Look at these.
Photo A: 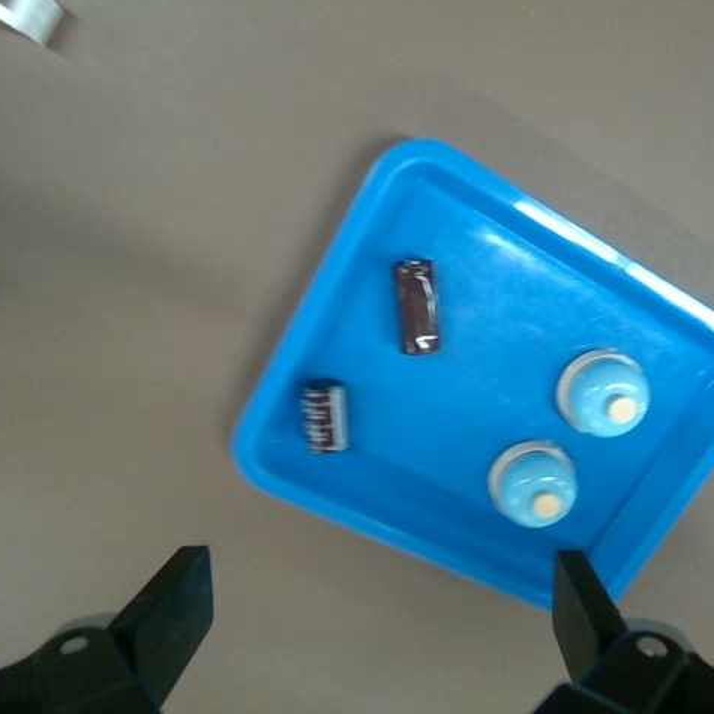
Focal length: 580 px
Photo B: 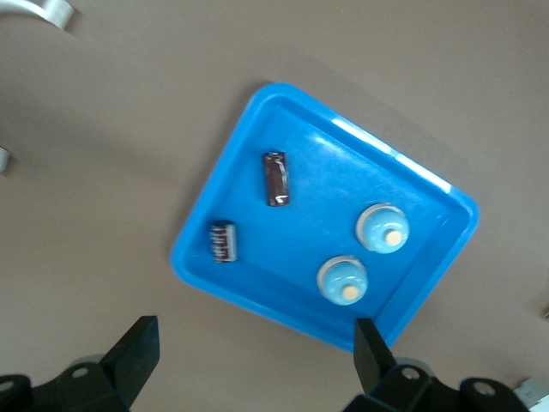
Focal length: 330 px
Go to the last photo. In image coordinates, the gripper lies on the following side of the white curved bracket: right.
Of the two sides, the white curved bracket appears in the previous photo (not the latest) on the left.
